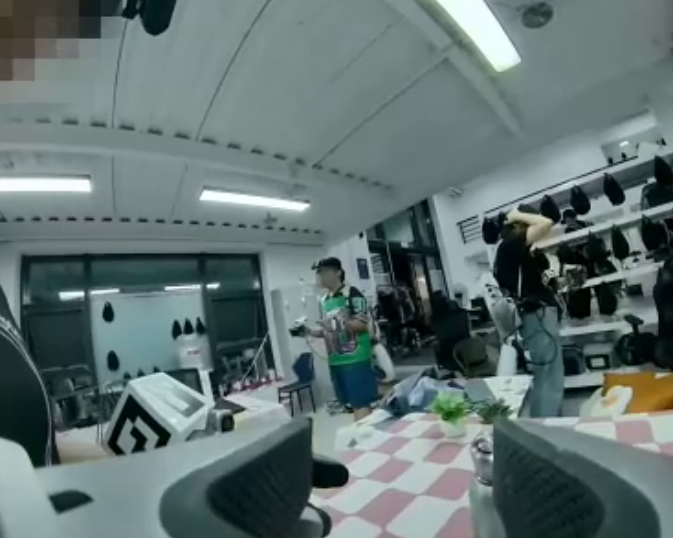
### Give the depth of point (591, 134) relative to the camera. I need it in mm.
About 5104 mm

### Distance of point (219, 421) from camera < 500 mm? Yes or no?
Yes

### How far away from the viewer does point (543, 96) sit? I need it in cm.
About 198.7 cm

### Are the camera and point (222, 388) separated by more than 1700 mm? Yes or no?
Yes

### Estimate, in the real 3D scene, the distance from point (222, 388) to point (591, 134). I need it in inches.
About 394.9 in

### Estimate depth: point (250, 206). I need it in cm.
About 377.5 cm

